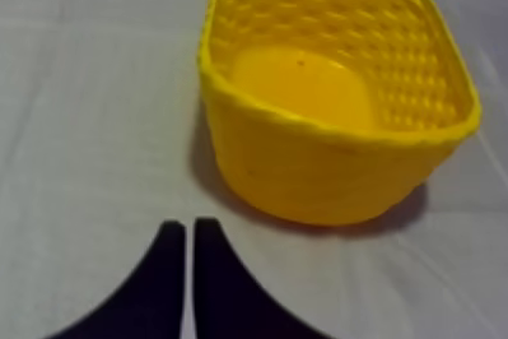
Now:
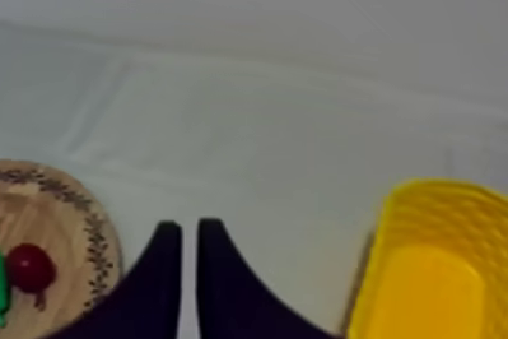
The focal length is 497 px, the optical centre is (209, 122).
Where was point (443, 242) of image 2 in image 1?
[302, 40]
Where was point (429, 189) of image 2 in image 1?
out of view
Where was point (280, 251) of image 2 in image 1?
[107, 62]
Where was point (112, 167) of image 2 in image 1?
out of view
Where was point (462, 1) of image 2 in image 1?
out of view
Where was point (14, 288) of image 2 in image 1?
out of view
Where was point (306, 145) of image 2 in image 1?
out of view
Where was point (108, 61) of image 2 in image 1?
out of view
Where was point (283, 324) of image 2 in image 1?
on the gripper
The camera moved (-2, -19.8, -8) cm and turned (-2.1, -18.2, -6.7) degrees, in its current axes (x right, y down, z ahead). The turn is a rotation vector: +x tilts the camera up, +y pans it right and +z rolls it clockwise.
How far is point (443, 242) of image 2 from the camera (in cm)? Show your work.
Match in image 1: (302, 40)
Lens distortion: too large to triangulate
Estimated depth ≈ 46.8 cm
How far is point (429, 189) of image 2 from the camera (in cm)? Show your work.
Match in image 1: out of view, so can't triangulate
Estimated depth ≈ 42.0 cm
